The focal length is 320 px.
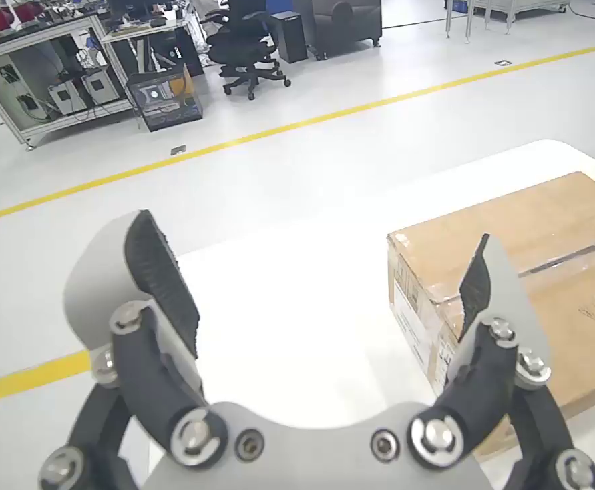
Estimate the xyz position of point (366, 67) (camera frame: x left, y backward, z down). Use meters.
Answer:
(-0.546, -2.394, -1.417)

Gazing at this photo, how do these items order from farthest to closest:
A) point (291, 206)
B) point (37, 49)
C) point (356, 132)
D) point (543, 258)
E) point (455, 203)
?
1. point (37, 49)
2. point (356, 132)
3. point (291, 206)
4. point (455, 203)
5. point (543, 258)

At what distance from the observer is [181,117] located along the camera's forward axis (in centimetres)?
226.2

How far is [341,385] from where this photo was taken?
0.396 meters

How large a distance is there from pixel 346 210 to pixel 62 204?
1.874m

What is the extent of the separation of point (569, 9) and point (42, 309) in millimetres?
4930

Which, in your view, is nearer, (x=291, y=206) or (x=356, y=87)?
(x=291, y=206)

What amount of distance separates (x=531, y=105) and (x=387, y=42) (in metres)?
1.565

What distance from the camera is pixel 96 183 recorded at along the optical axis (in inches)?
74.72

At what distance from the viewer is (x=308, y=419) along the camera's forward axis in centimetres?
38.0

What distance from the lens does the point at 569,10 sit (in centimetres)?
272.6

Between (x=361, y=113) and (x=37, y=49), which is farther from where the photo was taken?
(x=37, y=49)

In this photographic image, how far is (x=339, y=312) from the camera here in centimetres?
45.7

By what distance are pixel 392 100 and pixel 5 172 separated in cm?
270.5

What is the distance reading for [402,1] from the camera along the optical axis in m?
3.403

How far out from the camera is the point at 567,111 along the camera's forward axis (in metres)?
1.622

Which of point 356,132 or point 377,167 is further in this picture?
point 356,132

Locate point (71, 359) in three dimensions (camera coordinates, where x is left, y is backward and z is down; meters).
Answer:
(0.810, -1.188, 0.408)

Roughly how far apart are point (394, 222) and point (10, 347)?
1.509 meters

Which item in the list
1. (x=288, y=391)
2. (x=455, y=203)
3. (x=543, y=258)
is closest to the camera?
(x=543, y=258)

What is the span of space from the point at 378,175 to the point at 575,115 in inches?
49.09

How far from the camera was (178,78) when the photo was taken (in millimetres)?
2129

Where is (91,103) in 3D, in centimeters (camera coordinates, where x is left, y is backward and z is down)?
(169.4, -258.2, -115.9)
